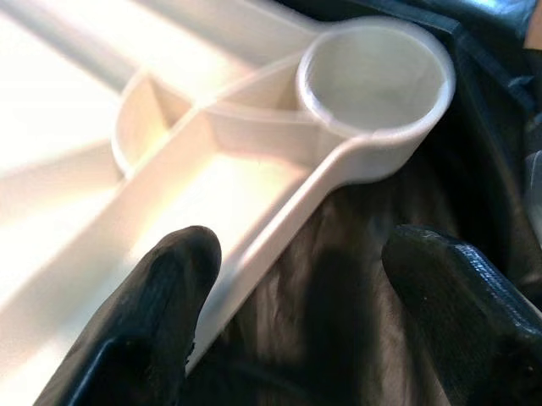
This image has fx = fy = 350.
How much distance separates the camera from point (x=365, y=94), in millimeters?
Approx. 163mm
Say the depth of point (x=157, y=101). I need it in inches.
Approx. 6.6in
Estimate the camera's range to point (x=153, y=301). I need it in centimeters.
Approx. 6.4cm
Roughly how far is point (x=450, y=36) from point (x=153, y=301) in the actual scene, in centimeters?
Approx. 18.2cm
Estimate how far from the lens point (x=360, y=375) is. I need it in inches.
Approx. 5.2in
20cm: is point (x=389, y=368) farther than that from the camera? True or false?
False
